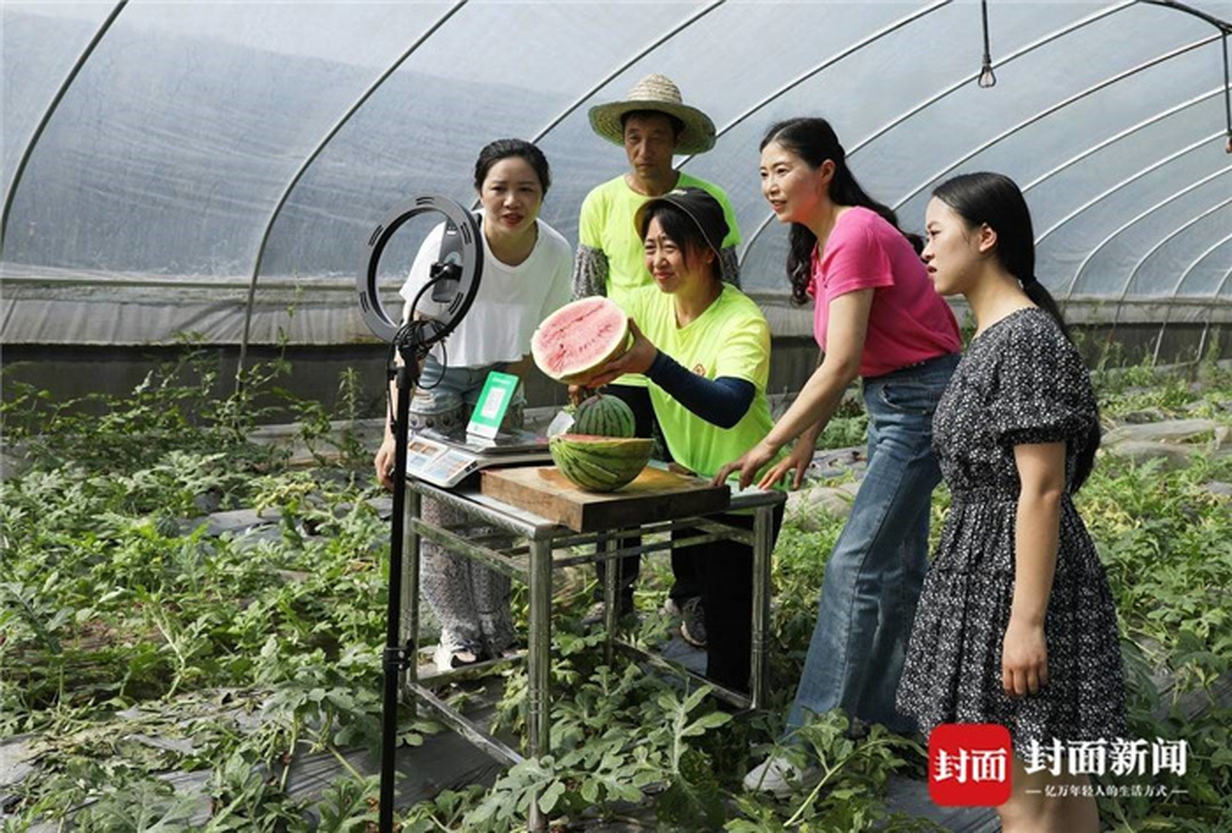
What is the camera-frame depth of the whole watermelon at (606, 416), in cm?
231.6
